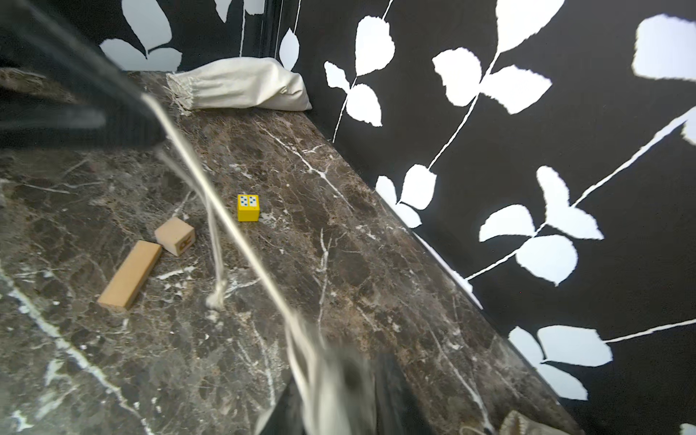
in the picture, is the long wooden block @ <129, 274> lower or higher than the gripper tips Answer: In the picture, the long wooden block @ <129, 274> appears higher than the gripper tips.
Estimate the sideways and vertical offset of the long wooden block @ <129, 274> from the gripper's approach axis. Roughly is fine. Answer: Move 24 centimetres left and 8 centimetres down.
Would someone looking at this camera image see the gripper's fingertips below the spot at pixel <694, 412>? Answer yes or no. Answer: No.
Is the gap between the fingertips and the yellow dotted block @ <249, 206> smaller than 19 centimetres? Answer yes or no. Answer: No.
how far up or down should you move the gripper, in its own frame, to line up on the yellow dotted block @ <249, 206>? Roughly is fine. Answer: You'd move 5 centimetres down.
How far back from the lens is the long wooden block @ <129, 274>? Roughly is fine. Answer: Depth: 27 centimetres.
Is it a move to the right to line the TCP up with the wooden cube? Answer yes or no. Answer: No.
